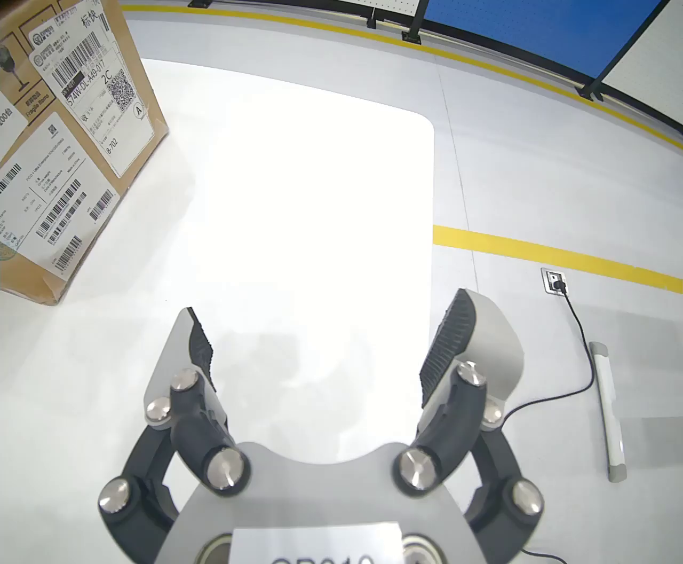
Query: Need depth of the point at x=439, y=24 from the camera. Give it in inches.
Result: Approx. 63.8 inches.
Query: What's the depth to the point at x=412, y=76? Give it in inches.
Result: Approx. 59.0 inches.
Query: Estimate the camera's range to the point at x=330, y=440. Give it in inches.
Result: Approx. 7.7 inches.
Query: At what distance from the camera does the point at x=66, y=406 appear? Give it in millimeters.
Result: Approx. 184 millimeters.
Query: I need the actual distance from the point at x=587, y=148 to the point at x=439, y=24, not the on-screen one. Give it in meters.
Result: Approx. 1.254 meters.
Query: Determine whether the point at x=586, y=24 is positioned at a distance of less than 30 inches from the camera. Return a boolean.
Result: False
